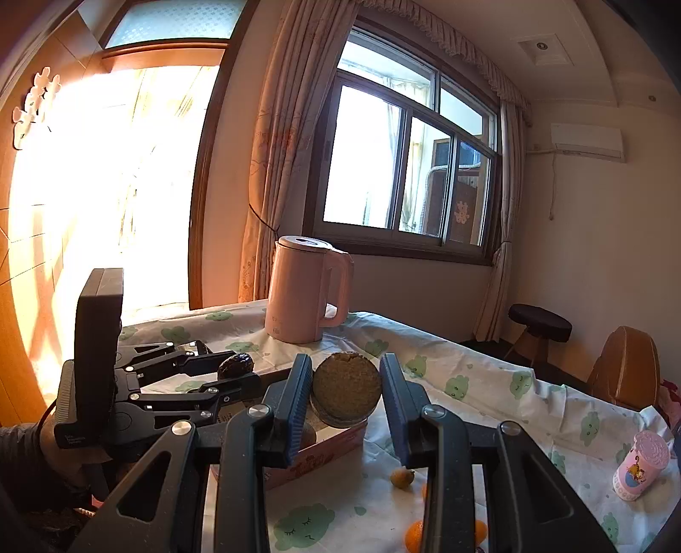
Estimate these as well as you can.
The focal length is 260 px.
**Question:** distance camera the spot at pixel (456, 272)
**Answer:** 192.3 cm

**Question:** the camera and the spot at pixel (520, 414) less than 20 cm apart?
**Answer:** no

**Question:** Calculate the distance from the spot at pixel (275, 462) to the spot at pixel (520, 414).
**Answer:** 45.2 cm

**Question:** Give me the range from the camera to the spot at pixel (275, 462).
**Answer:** 6.5 cm

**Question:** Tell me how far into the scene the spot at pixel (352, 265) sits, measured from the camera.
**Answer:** 52.6 cm

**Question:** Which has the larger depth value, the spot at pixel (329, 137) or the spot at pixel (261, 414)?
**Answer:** the spot at pixel (329, 137)

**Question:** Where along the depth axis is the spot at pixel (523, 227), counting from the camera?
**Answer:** 207.4 cm

